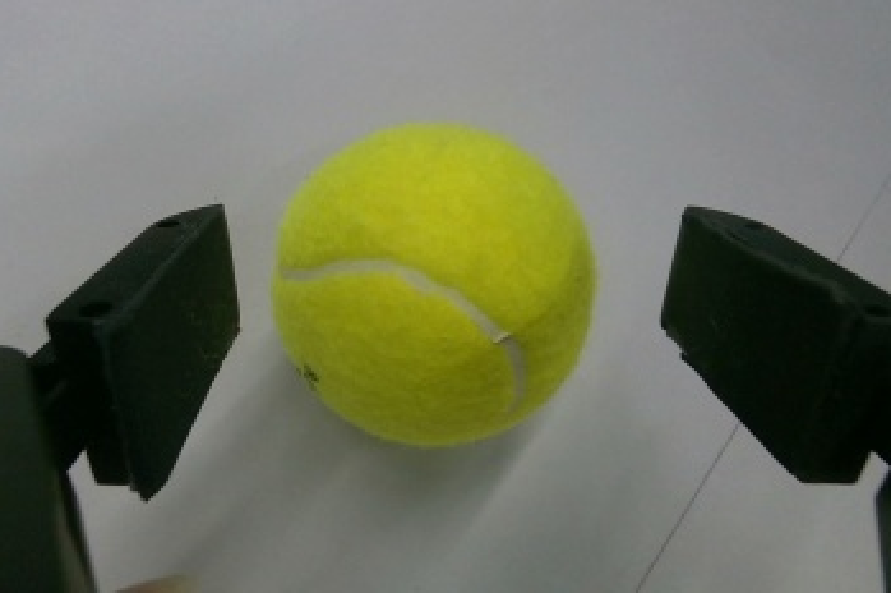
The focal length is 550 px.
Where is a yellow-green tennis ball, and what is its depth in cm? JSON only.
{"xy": [437, 272], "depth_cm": 8.7}
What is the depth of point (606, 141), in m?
0.189
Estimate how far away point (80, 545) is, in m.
0.050
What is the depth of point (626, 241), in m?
0.172
